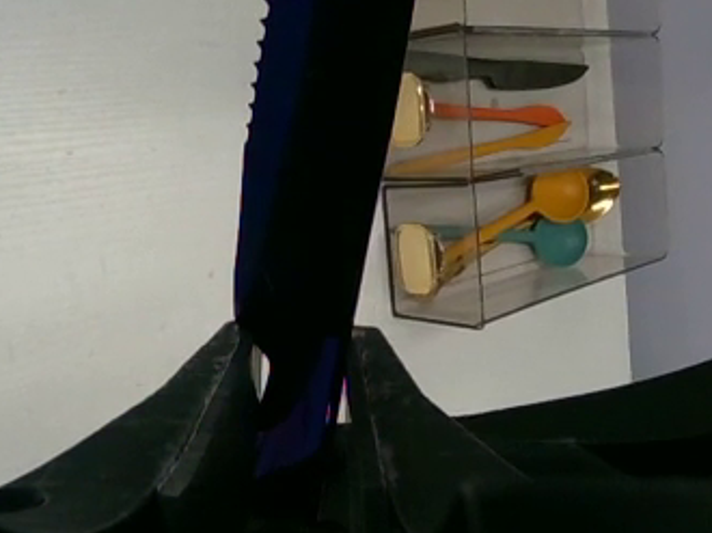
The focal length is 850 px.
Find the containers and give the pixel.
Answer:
(613,39)

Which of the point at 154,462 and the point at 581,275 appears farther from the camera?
the point at 581,275

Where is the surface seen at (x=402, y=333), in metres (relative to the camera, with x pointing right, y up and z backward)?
(0.027, -0.039, -0.503)

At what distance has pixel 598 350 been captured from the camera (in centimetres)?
66.1

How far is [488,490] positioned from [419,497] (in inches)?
1.62

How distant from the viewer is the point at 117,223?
1.216ft

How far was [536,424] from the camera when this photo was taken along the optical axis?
152mm

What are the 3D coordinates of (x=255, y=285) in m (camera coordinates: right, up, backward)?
(-0.015, -0.003, -0.129)

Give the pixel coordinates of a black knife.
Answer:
(495, 67)

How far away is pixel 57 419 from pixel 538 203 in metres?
0.34

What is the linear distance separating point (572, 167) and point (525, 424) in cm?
46.4

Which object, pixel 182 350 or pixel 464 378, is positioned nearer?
pixel 182 350

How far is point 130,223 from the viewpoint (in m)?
0.38

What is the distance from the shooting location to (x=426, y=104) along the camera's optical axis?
448mm

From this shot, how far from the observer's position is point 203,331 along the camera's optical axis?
0.41 metres

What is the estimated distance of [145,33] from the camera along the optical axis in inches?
14.75

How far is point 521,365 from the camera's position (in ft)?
1.93

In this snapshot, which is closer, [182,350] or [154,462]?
[154,462]

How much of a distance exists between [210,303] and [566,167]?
0.29m
